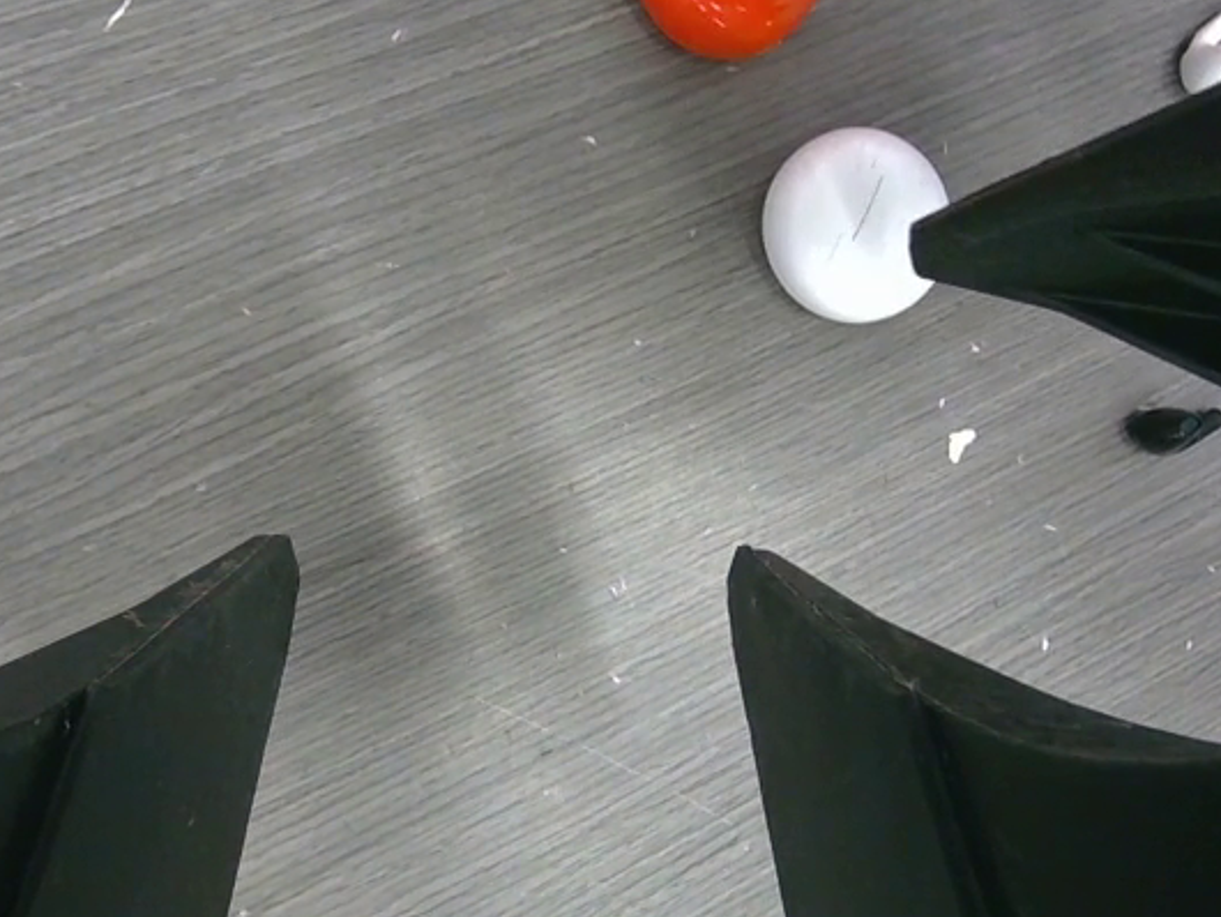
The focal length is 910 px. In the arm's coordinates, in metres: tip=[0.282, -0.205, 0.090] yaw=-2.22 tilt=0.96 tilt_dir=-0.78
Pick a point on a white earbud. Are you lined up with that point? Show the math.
White earbud: at (1215, 56)
Spot straight below the gripper: (450, 546)
Offset right in the image: about 0.220 m
Offset up in the image: about 0.144 m
Image right, in the arm's axes = (cos(yaw), sin(yaw)) = (cos(-2.22), sin(-2.22)) = (-0.605, -0.797)
Image up, in the arm's axes = (-sin(yaw), cos(yaw)) = (0.797, -0.605)
Move = offset right * image right + offset up * image up = 0.220 * (-0.605, -0.797) + 0.144 * (0.797, -0.605) = (-0.018, -0.262) m
Goal = tip + move = (0.282, -0.205) + (-0.018, -0.262) = (0.264, -0.467) m
Length of the move = sqrt((-0.018)^2 + (-0.262)^2) = 0.263 m
Lined up (within 0.02 m)? 0.263 >= 0.02, so no
